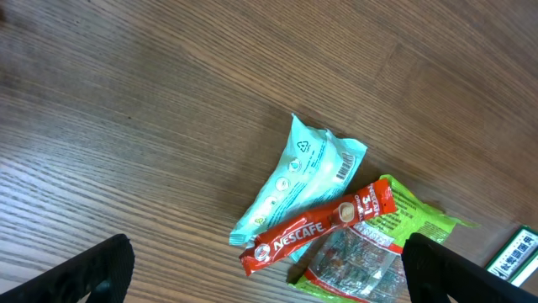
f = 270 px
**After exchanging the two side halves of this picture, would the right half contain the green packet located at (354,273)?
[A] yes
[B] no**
B

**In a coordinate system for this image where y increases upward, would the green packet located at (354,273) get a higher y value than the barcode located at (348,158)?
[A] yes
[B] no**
B

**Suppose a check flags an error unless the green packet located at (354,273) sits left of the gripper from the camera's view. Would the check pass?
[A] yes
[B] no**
B

